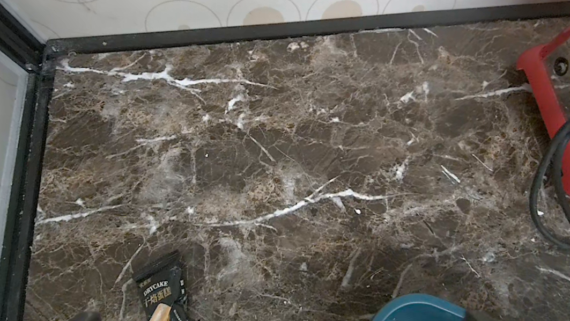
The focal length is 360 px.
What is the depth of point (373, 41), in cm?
48.0
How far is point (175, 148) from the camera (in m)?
0.43
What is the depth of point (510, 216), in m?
0.40
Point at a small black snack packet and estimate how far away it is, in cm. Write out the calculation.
Pixel: (162, 278)
Edges: (144, 310), (187, 299)
Size in pixels = √((187 - 144)² + (310 - 299)²) = 44 px
Actual size ≈ 4.2 cm
Distance = focal length · actual size / size in pixels = 360 · 4.2 / 44 = 34.4 cm
